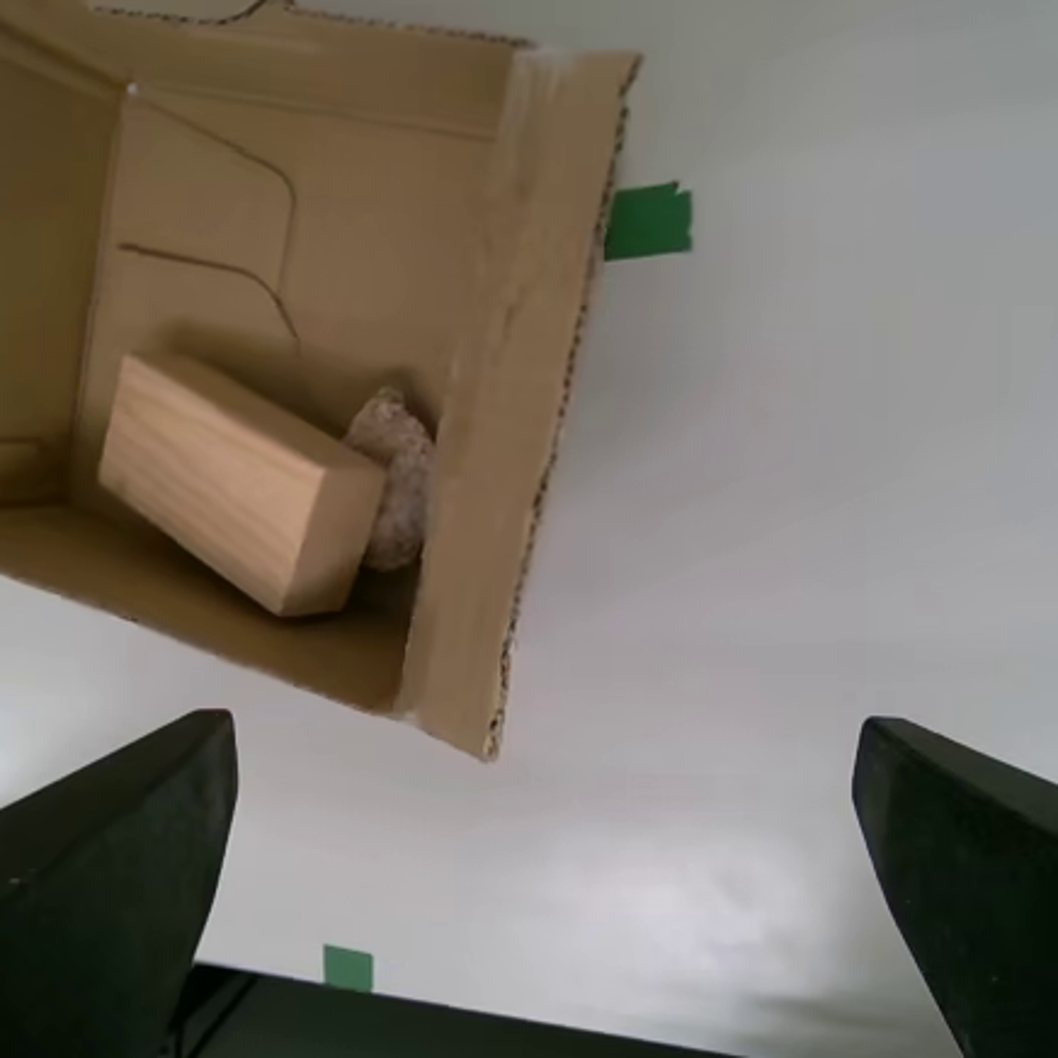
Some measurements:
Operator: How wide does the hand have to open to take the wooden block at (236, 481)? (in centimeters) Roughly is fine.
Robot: 7 cm
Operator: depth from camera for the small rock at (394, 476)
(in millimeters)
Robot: 367 mm
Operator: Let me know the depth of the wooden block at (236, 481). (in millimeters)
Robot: 353 mm
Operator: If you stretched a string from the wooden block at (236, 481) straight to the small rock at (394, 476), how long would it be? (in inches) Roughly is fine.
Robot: 2 in
